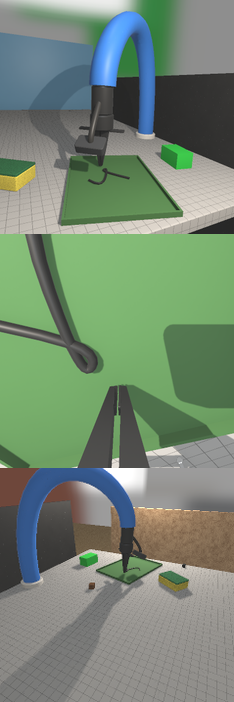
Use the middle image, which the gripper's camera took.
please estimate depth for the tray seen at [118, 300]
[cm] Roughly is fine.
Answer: 7 cm
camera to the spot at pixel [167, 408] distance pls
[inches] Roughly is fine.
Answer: 4 in
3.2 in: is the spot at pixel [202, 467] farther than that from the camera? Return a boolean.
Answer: true
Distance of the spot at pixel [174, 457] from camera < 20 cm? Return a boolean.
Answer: true
